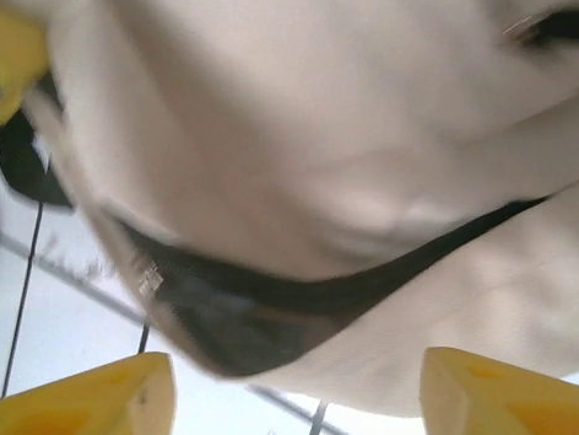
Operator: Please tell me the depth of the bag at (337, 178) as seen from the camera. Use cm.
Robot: Around 18 cm.
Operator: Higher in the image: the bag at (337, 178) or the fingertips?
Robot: The bag at (337, 178).
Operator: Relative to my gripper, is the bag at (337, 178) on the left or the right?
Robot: Right.
